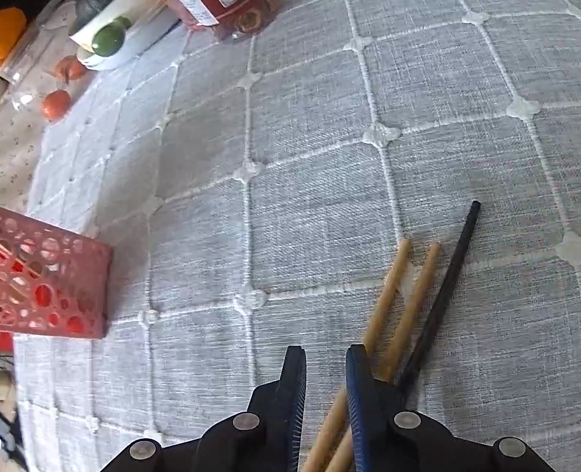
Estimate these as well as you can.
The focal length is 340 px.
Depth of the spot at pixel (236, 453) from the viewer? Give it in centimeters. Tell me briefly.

Estimated at 6.5 cm.

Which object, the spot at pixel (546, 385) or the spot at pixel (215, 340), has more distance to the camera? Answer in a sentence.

It's the spot at pixel (215, 340).

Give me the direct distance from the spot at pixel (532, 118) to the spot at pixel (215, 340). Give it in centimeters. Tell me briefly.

Best guess: 18.4 cm.

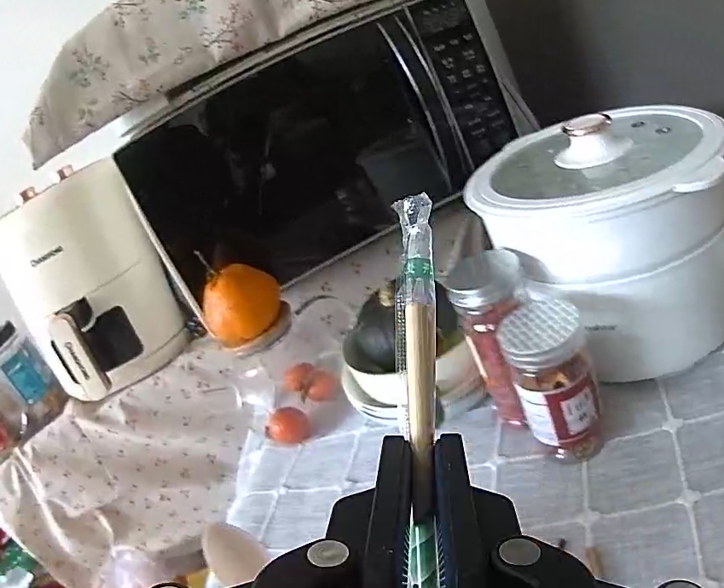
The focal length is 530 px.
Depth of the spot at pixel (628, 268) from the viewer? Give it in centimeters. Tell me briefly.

Estimated at 33.0 cm.

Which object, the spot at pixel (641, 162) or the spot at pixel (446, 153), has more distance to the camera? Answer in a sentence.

It's the spot at pixel (446, 153).

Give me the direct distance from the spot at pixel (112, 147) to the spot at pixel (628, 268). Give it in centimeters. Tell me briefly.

Best guess: 52.4 cm.

